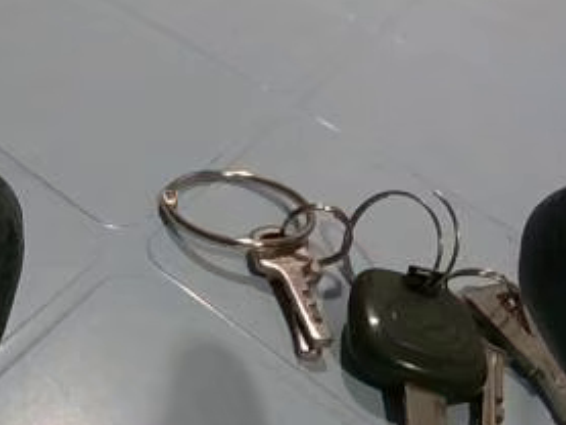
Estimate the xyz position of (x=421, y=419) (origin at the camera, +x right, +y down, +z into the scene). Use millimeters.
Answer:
(29, 44, 185)

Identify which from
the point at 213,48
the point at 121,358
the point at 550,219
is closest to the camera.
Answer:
the point at 550,219

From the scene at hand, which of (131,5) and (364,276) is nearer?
(364,276)

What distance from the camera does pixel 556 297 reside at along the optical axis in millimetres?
100

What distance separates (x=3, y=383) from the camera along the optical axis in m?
0.16

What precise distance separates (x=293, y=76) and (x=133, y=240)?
0.433ft

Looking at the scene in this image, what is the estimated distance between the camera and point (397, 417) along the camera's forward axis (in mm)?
190

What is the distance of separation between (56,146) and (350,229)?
0.09m

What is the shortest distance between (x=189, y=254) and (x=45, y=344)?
50 millimetres

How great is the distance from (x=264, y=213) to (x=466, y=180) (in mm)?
85

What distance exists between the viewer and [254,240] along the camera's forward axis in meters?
0.22

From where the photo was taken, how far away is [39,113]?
0.24 m

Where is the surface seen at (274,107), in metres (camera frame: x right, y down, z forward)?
(-0.003, -0.038, 0.293)

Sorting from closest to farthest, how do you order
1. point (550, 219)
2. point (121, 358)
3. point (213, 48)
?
1. point (550, 219)
2. point (121, 358)
3. point (213, 48)

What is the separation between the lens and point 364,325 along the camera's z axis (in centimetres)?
19.7

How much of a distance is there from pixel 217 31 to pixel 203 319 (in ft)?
0.57

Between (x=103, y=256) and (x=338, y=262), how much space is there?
6.4 cm

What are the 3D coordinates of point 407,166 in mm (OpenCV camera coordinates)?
(42, -16, 283)

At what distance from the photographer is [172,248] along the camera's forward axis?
0.21 meters

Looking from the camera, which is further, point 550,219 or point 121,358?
point 121,358

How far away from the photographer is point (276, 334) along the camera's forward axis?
0.20 meters

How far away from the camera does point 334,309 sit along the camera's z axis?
213mm
